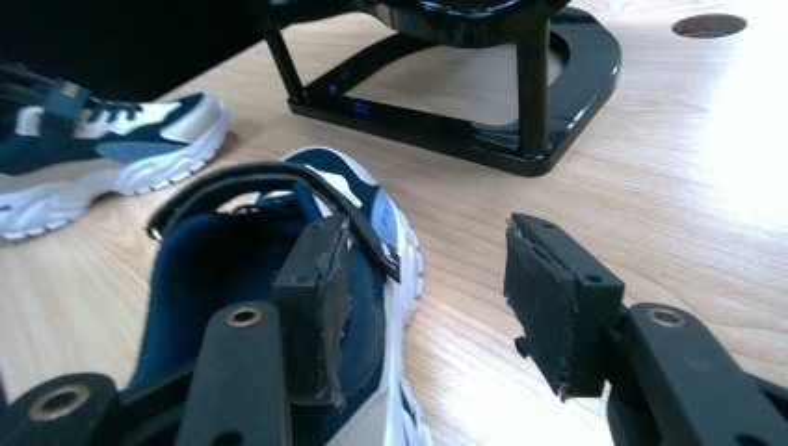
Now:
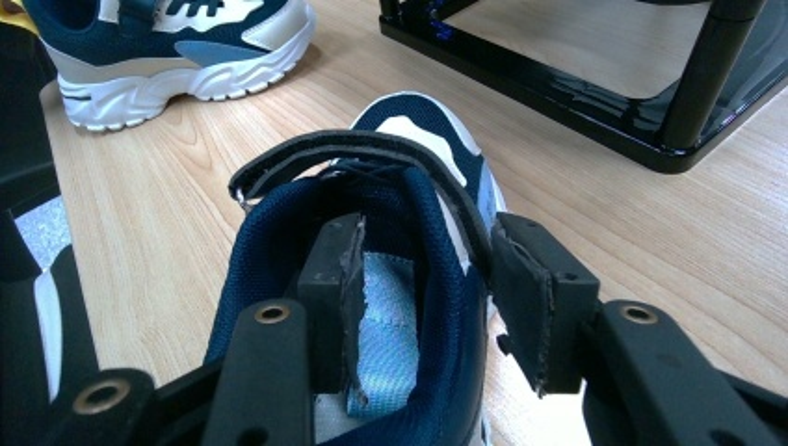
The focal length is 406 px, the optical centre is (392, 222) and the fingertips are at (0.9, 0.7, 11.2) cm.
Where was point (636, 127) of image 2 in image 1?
[504, 146]
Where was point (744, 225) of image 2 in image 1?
[595, 202]
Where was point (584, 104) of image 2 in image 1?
[462, 136]
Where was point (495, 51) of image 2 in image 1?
[388, 109]
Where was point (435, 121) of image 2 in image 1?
[334, 164]
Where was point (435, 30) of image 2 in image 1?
[338, 102]
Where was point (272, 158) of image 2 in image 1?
[181, 198]
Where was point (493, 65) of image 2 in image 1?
[388, 121]
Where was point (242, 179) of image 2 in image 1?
[156, 219]
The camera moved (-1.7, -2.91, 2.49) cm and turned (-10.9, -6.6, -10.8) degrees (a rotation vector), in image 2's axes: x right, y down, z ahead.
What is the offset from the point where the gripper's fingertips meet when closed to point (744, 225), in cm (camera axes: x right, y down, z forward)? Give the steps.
Same point in image 1: (595, 202)
Lens distortion: small
Without the rotation = (595, 202) rotated by (10.9, 6.6, 10.8) degrees = (670, 166)
Disparity in x = 670 - 744 = -74 px
Pixels from centre = 670 - 392 = 278 px
Depth = (focal length · move right - pixels from centre · move ahead) / disparity = (406 · (-1.7) - 278 · 2.49) / (-74) = (-690.2 - 692.22) / (-74) = -1382.42 / (-74) = 18.7 cm
Right of the camera ≈ 16.4 cm
Down from the camera ≈ 0.2 cm
Offset = (right, down, depth) - fingertips = (16.4, 0.2, 18.7) - (0.9, 0.7, 11.2) = (15.5, -0.5, 7.5) cm
Between the fingers? no
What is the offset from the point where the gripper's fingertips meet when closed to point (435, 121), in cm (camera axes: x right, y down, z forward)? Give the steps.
Same point in image 1: (334, 164)
Lens distortion: small
Without the rotation = (334, 164) rotated by (10.9, 6.6, 10.8) degrees = (399, 77)
Disparity in y = 77 - 121 = -44 px
Pixels from centre = 77 - 222 = -145 px
Depth = (focal length · move down - pixels from centre · move ahead) / disparity = (406 · (-2.91) - (-145) · 2.49) / (-44) = (-1181.46 - (-361.05)) / (-44) = -820.41 / (-44) = 18.6 cm
Right of the camera = (x - centre x) · depth / focal length = (435 - 392) · 18.6 / 406 = 2.0 cm
Down from the camera = (y - centre y) · depth / focal length = (121 - 222) · 18.6 / 406 = -4.6 cm
Offset = (right, down, depth) - fingertips = (2.0, -4.6, 18.6) - (0.9, 0.7, 11.2) = (1.1, -5.3, 7.4) cm
Between the fingers? no
